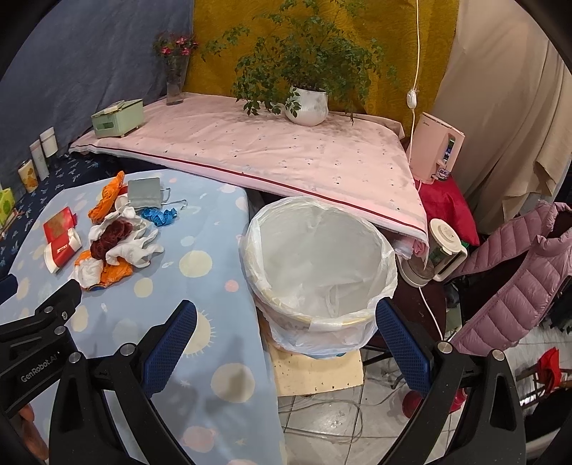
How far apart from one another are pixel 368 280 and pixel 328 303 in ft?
0.529

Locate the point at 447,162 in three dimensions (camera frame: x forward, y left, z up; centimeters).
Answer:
(57.3, -54.2, 26.5)

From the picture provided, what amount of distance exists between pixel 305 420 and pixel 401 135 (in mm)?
1262

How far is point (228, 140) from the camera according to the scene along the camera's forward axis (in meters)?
0.556

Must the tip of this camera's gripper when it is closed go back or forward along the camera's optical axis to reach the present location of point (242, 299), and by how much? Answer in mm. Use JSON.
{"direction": "forward", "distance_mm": 153}

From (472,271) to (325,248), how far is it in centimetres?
58.4

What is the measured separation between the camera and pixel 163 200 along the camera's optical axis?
407 mm

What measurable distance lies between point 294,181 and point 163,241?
273 mm

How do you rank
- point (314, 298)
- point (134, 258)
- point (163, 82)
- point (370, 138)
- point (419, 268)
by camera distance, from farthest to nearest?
point (163, 82), point (370, 138), point (419, 268), point (314, 298), point (134, 258)

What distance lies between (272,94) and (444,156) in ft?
2.077

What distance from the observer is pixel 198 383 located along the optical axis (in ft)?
0.653

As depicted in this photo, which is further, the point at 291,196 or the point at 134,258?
the point at 291,196

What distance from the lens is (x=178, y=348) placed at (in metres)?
0.083

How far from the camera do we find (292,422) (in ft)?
2.263

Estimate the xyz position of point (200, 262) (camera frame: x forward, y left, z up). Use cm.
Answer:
(31.5, 13.2, -3.3)

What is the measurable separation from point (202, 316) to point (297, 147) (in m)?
0.489

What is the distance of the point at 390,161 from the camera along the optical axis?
1.984 ft

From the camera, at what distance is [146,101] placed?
2.915 ft

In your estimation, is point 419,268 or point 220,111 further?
point 220,111

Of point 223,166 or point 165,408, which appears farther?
point 223,166

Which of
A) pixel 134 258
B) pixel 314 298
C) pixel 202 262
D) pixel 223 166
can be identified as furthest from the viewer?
pixel 314 298

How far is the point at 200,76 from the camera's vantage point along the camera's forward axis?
0.912m

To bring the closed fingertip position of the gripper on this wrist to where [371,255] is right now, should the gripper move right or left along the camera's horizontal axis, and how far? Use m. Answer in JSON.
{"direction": "right", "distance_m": 0.157}

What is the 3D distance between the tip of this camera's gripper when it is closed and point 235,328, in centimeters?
15.8

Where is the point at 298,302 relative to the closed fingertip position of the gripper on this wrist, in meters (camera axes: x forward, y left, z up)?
(0.381, -0.025, -0.109)

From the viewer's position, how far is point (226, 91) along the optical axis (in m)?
0.975

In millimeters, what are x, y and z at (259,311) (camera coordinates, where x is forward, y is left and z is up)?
(333, 44, -110)
